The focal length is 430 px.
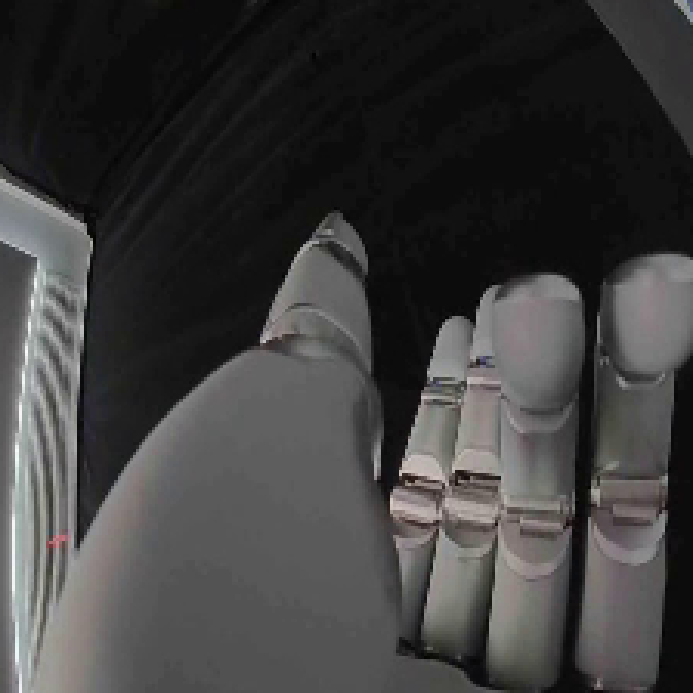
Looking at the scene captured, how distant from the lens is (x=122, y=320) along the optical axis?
105.1cm

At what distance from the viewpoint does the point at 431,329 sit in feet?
1.753

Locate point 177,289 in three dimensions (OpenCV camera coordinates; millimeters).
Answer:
(-376, -108, 899)

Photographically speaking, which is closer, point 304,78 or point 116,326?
point 304,78

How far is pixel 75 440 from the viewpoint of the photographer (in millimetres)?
1125

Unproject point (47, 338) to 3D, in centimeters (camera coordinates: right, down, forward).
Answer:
(-93.6, -4.2, 112.7)

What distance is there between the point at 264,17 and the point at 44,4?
1.837 ft

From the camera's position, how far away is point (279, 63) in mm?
836

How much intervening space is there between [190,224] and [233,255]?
200 mm

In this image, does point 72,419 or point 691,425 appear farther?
point 72,419

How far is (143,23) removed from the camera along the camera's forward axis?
89.8 cm

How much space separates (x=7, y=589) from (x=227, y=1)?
1403 mm

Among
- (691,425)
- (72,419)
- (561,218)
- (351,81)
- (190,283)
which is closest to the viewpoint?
(691,425)

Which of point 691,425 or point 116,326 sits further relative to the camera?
point 116,326

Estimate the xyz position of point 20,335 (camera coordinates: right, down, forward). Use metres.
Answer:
(-1.009, -0.053, 1.073)

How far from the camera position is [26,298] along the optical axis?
1.107 metres

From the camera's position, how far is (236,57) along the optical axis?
95.2 centimetres

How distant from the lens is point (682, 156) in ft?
1.230

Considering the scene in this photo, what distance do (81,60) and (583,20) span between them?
1.146 metres

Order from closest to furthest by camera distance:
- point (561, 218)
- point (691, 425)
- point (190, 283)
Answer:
point (691, 425), point (561, 218), point (190, 283)

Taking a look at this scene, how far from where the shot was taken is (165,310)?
36.18 inches

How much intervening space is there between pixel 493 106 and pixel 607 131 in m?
0.158

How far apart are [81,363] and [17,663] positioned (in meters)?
0.769
